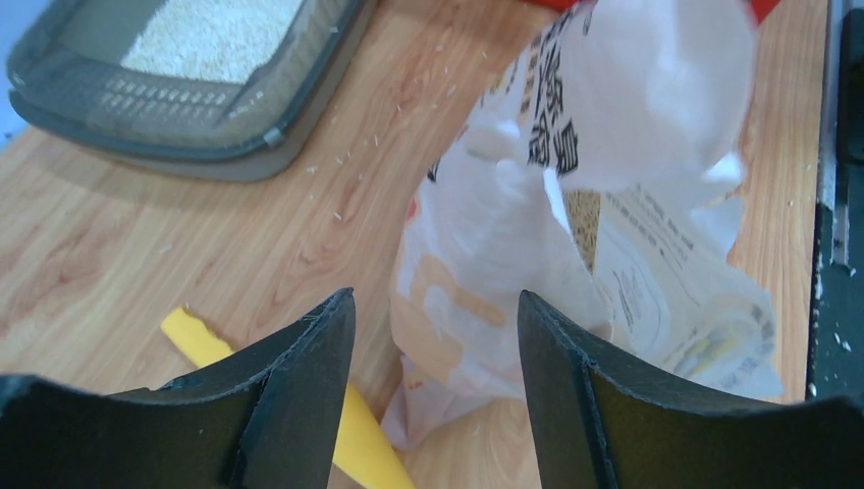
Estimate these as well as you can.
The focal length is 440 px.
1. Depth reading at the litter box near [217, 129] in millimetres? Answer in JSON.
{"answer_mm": 322}
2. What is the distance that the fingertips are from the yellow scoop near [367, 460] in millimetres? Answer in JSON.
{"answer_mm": 139}
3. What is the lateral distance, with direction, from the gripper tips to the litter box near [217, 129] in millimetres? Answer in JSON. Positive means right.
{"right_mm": -163}
